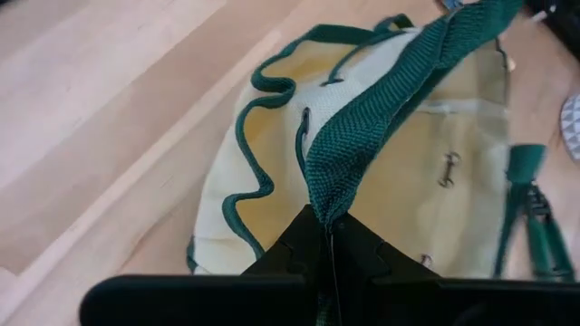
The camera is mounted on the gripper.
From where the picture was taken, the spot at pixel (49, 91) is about 0.21 m away.
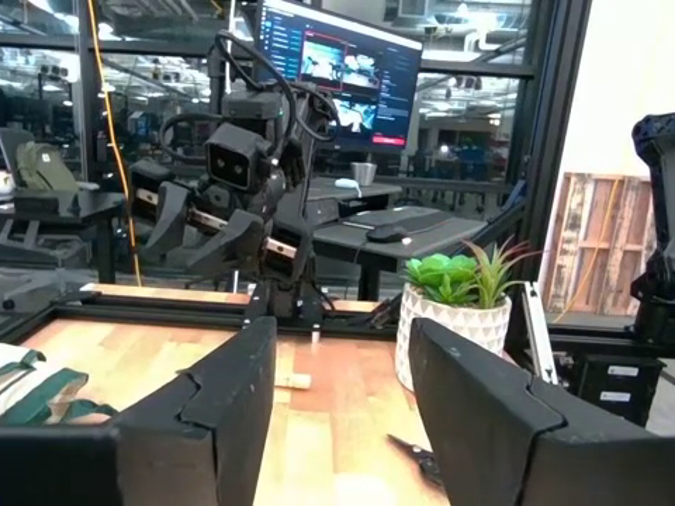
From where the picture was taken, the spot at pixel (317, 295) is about 0.77 m away.
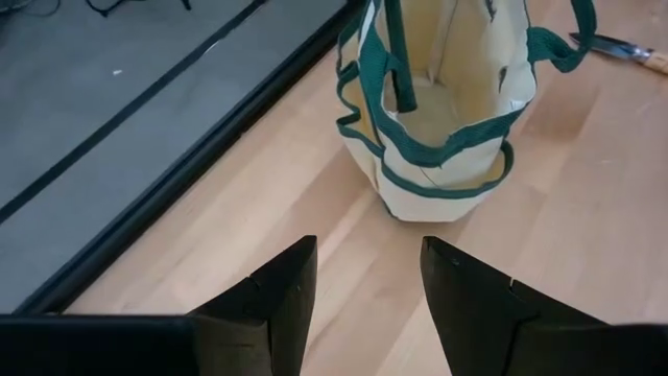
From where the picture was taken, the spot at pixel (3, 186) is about 1.40 m away.
